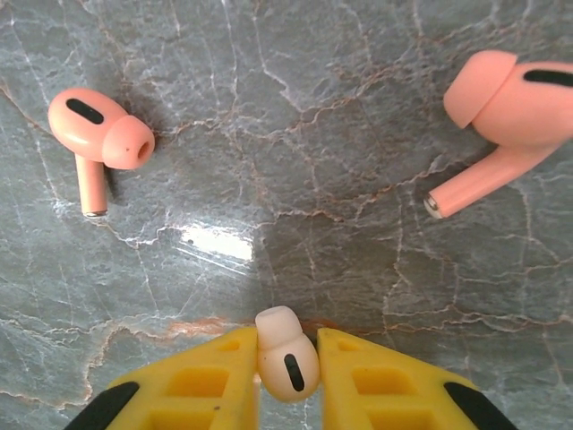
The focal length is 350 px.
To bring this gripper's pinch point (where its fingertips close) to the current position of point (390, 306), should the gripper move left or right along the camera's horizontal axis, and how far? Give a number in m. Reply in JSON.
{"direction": "right", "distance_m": 0.024}

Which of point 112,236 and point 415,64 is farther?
point 112,236

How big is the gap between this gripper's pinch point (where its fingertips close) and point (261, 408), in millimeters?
30

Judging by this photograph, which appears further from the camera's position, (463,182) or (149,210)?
(149,210)

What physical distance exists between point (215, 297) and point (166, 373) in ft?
0.105

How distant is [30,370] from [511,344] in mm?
161

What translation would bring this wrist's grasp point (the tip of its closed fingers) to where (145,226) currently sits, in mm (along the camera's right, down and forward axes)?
(-40, -31, 3)

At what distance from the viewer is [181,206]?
3.59 inches

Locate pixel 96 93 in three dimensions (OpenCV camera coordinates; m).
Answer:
(-0.044, -0.027, 0.079)

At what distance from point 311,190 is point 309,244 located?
0.044 feet

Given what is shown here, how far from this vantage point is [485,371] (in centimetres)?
8.3

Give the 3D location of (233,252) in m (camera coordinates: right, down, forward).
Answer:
(-0.015, 0.010, 0.092)

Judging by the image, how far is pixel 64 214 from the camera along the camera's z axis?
10.3 centimetres

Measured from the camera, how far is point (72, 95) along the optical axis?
0.076 m

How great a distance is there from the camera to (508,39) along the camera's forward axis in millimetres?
62

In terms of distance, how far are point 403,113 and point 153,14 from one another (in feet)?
0.194

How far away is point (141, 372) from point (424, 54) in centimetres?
8.2

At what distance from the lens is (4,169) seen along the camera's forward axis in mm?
104

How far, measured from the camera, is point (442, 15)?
0.064 meters

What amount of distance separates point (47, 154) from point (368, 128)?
88mm

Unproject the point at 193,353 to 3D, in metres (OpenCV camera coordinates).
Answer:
(-0.021, 0.030, 0.075)

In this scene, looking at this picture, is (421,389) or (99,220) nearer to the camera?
(421,389)

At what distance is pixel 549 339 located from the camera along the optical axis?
0.253ft

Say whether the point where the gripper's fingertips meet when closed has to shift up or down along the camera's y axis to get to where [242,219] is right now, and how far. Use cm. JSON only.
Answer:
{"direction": "up", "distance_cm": 3.3}

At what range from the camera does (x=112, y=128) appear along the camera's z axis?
78 mm
